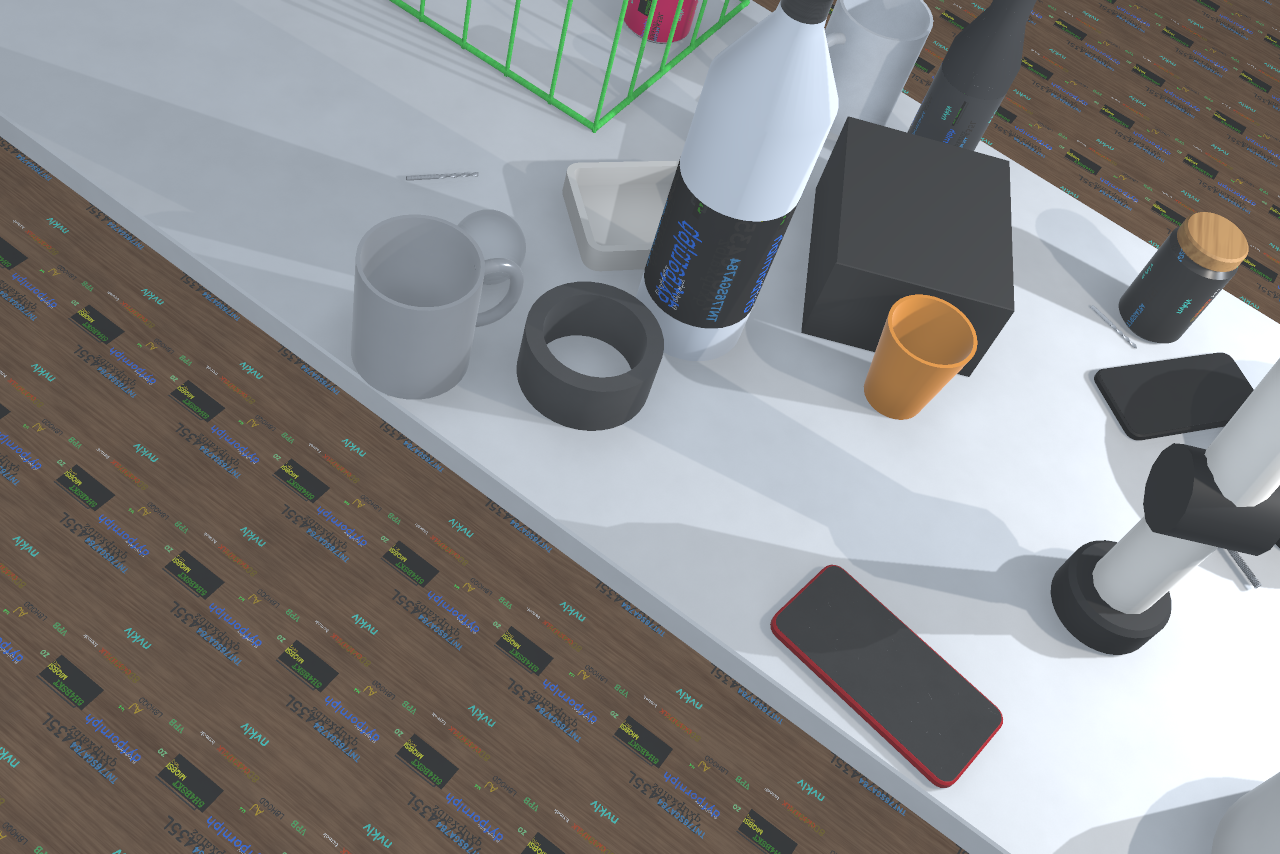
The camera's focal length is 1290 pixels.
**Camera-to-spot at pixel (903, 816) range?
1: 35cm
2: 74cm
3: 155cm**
3

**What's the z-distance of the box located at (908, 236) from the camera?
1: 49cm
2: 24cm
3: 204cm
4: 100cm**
4

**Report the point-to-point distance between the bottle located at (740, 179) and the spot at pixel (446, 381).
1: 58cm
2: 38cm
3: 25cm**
3

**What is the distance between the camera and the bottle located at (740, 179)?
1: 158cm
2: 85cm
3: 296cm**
2

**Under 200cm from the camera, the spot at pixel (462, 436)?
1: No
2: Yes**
2

